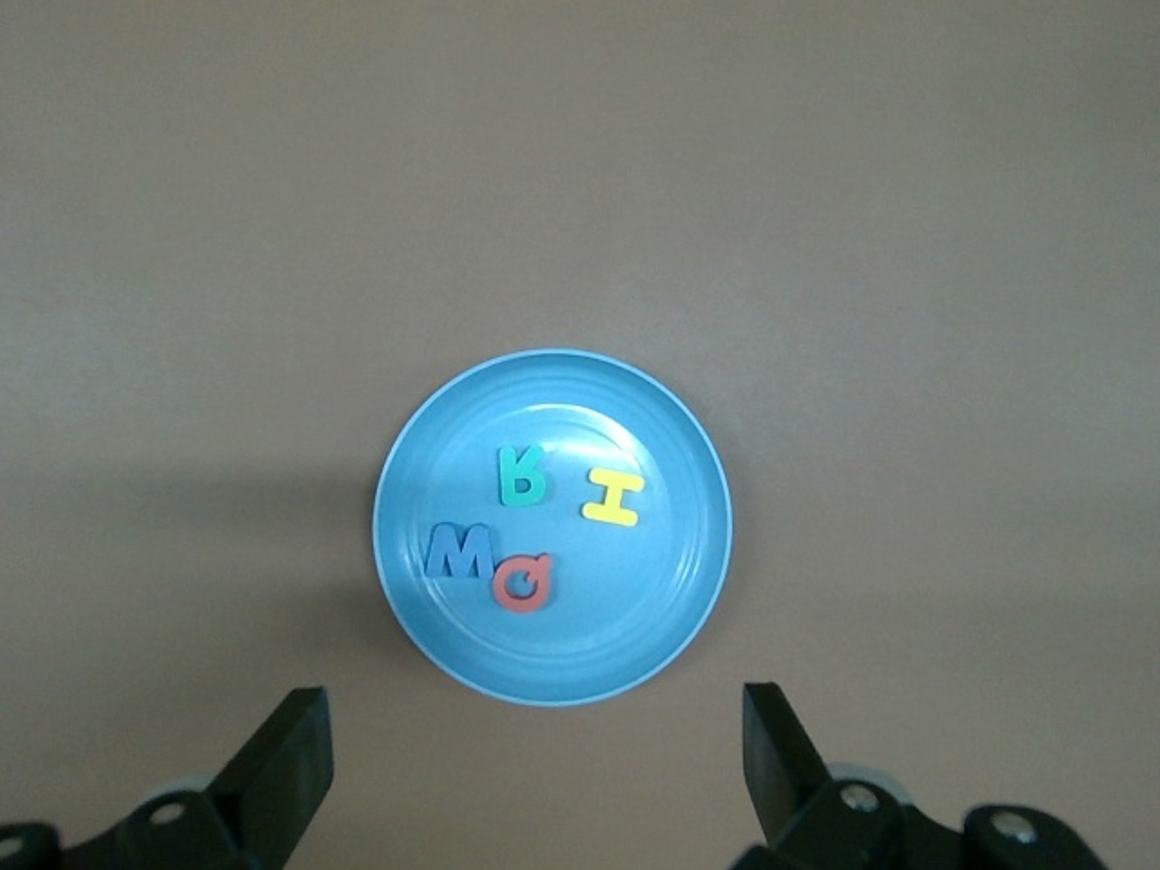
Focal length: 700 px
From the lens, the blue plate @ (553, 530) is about 15.9 in away.
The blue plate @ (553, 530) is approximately 7.7 in in width.
